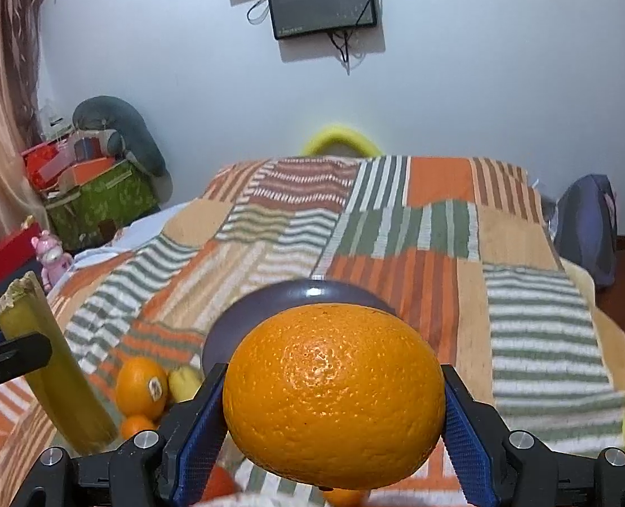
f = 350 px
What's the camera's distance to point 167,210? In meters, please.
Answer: 1.039 meters
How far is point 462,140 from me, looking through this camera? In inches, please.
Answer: 49.7 inches
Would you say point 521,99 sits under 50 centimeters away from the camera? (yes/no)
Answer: no
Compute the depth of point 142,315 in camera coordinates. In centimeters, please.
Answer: 40.4 centimeters
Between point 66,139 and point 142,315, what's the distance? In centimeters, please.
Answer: 182.3 centimeters
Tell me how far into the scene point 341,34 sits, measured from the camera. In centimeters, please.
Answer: 116.0 centimeters
